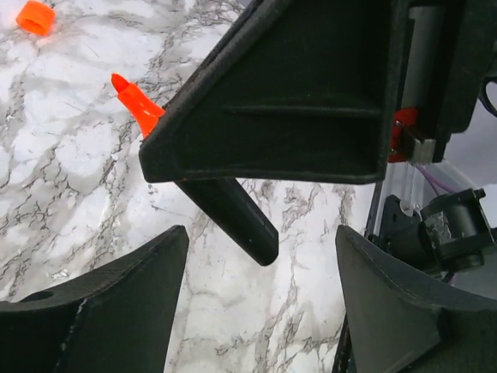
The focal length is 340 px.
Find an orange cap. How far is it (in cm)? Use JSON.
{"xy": [35, 17], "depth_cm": 34.0}
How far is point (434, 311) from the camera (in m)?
0.056
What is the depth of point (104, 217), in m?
0.305
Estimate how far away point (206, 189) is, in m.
0.134
